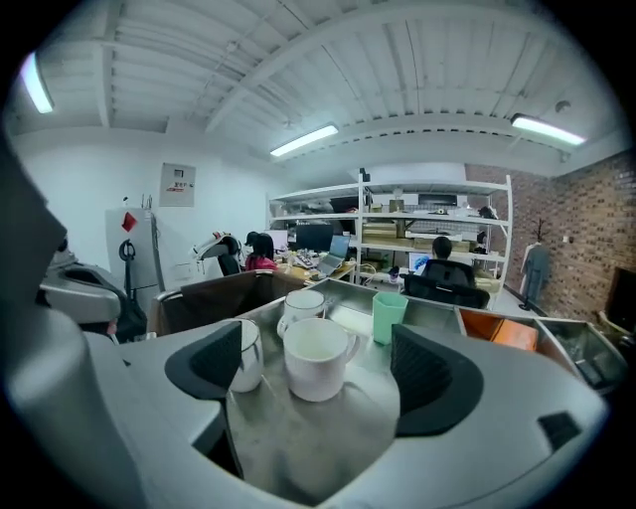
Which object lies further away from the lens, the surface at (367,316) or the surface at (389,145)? The surface at (389,145).
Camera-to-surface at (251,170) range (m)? Around 2.65 meters.
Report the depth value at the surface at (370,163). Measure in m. Around 2.43 meters.
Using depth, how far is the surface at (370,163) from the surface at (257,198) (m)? Around 2.26 meters.
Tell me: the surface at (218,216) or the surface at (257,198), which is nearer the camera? The surface at (218,216).
